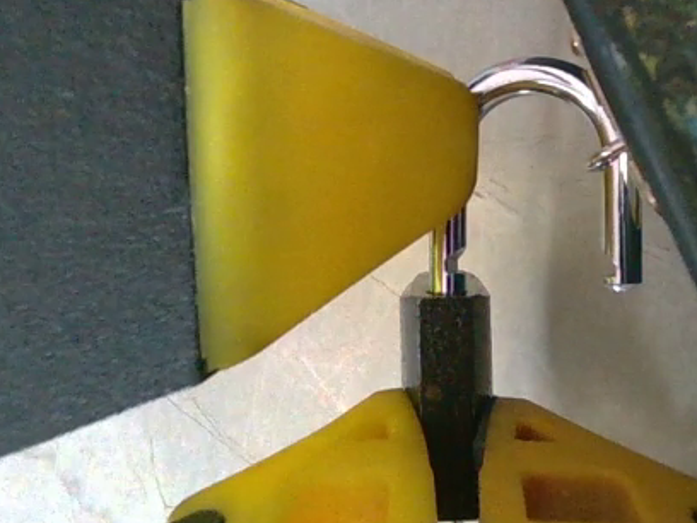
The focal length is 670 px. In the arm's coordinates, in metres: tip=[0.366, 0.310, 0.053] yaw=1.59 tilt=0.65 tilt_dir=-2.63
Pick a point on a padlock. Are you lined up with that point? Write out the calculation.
Padlock: pixel (448, 340)
Spot straight below the gripper: (523, 390)
Gap right in the image ≈ 0.002 m
Gap up in the image ≈ 0.015 m
Image right, in the arm's axes = (cos(yaw), sin(yaw)) = (cos(1.59), sin(1.59)) = (-0.019, 1.000)
Image up, in the arm's axes = (-sin(yaw), cos(yaw)) = (-1.000, -0.019)
Move = gap right × image right + gap up × image up = 0.002 × (-0.019, 1.000) + 0.015 × (-1.000, -0.019) = (-0.015, 0.002) m
New position = tip + move = (0.366, 0.310) + (-0.015, 0.002) = (0.351, 0.312) m
Length of the move = √((-0.015)² + 0.002²) = 0.015 m
Lined up (within 0.02 m)? 0.015 < 0.02, so yes
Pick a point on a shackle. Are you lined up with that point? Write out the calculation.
Shackle: pixel (549, 84)
Spot straight below the gripper: (523, 390)
Gap right in the image ≈ 0.017 m
Gap up in the image ≈ 0.046 m
Image right, in the arm's axes = (cos(yaw), sin(yaw)) = (cos(1.59), sin(1.59)) = (-0.019, 1.000)
Image up, in the arm's axes = (-sin(yaw), cos(yaw)) = (-1.000, -0.019)
Move = gap right × image right + gap up × image up = 0.017 × (-0.019, 1.000) + 0.046 × (-1.000, -0.019) = (-0.046, 0.016) m
New position = tip + move = (0.366, 0.310) + (-0.046, 0.016) = (0.320, 0.326) m
Length of the move = √((-0.046)² + 0.016²) = 0.049 m
Lined up (within 0.02 m)? 0.049 ≥ 0.02, so no
